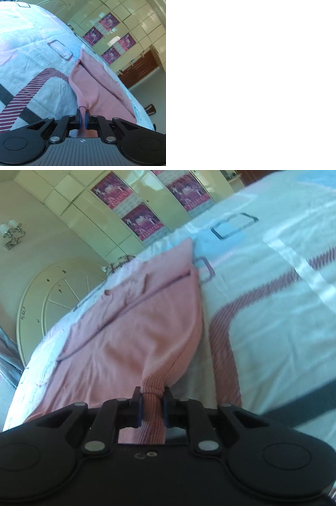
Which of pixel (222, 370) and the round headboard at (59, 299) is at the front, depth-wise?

Pixel (222, 370).

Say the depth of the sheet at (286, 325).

Roughly 17.4 cm.

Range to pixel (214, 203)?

Roughly 205.3 cm.

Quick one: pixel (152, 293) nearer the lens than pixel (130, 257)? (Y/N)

Y.

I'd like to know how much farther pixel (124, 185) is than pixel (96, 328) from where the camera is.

Roughly 137.0 cm.

